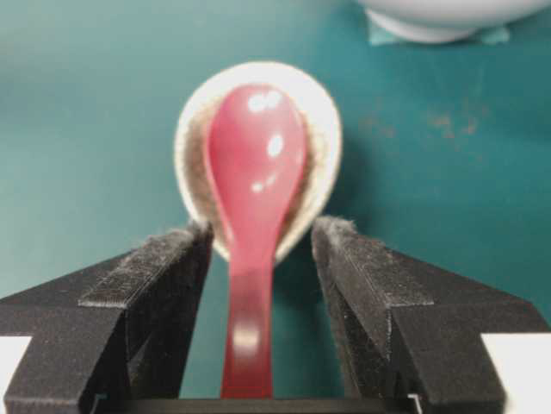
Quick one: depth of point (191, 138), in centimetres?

About 21.8 cm

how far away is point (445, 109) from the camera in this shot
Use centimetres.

About 25.4 cm

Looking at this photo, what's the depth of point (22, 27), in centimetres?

About 29.1 cm

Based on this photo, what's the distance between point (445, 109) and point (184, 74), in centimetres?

About 12.4 cm

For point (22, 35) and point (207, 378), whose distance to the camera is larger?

Point (22, 35)

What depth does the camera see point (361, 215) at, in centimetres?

About 22.8 cm

